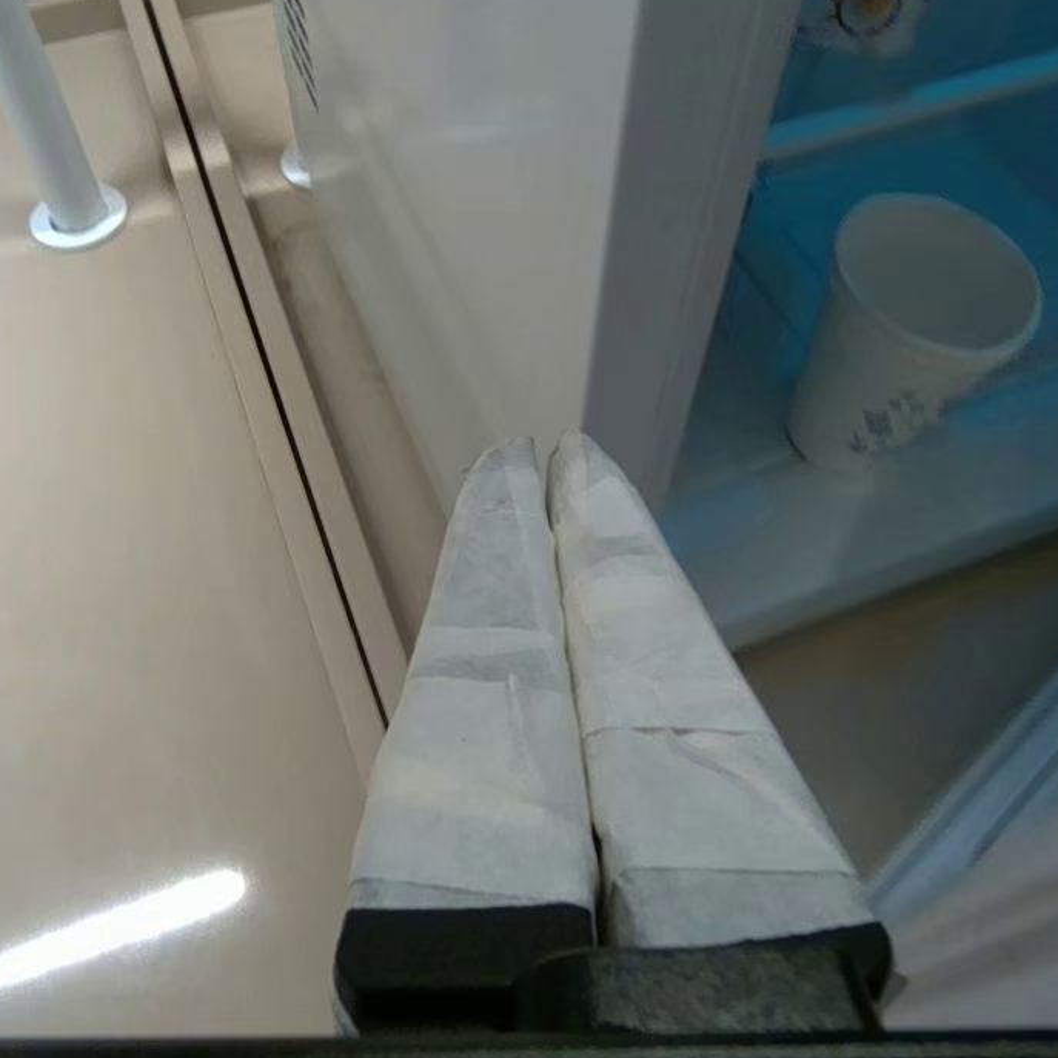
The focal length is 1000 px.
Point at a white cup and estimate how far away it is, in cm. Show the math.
Location: (930, 311)
Edges: (892, 446), (957, 205)
Apparent size = sqrt((957 - 892)^2 + (446 - 205)^2) = 250 px
Real size: about 9.2 cm
Distance = focal length * real size / apparent size = 1000 * 9.2 / 250 = 36.8 cm
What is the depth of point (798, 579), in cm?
40.4
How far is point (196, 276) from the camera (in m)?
0.58
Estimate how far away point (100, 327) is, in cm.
56.1
